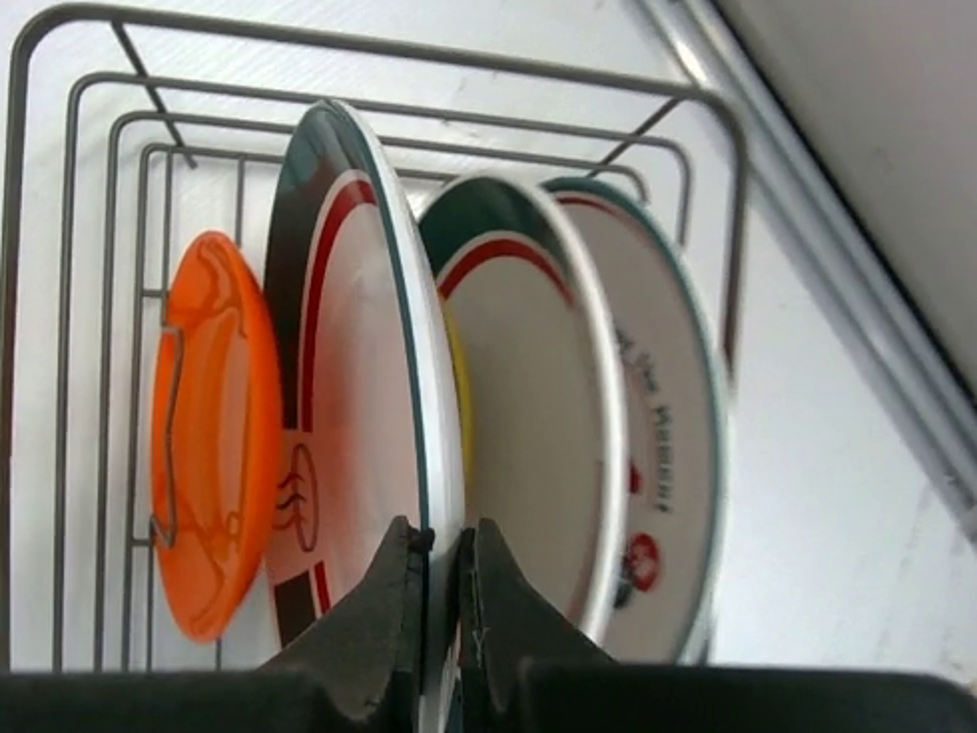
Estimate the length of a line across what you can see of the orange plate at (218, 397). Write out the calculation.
Real size ≈ 14.3 cm
Edges: (216, 234), (216, 636)
Size in pixels = 636 - 234 = 402 px
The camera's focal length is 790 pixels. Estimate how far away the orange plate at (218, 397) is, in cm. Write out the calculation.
Distance from the camera = focal length × real size / size in pixels = 790 × 14.3 / 402 = 28.1 cm
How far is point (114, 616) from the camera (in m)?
0.363
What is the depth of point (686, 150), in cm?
39.7
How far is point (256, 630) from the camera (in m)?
0.373
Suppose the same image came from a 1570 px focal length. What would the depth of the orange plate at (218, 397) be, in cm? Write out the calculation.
Distance from the camera = focal length × real size / size in pixels = 1570 × 14.3 / 402 = 55.8 cm
